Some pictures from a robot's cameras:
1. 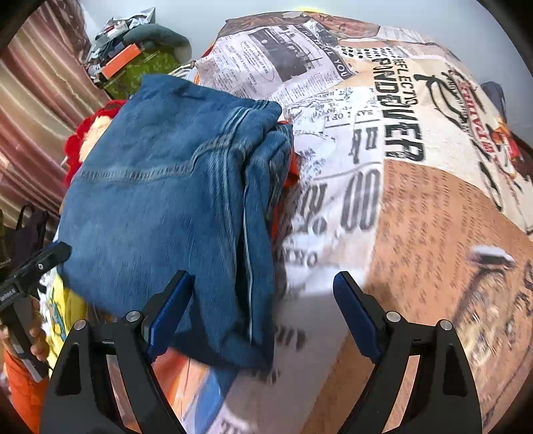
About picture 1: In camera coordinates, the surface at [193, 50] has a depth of 107.8 centimetres.
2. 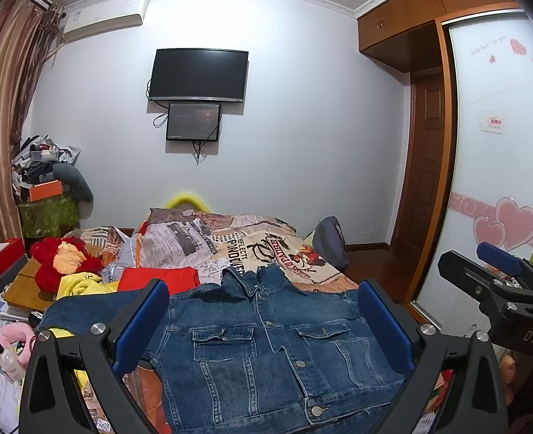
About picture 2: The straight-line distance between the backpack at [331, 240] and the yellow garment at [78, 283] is 174.5 centimetres.
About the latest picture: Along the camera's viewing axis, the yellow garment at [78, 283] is 45.1 centimetres out.
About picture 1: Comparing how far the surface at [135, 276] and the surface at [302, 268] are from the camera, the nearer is the surface at [135, 276].
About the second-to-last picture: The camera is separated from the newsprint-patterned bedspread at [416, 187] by 13.4 centimetres.
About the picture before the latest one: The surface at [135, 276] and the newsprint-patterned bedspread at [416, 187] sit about 22.6 centimetres from each other.
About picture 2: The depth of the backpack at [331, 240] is 183.0 centimetres.
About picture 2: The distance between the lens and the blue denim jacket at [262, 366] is 29.4 centimetres.
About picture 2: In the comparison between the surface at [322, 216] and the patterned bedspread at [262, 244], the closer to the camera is the patterned bedspread at [262, 244].
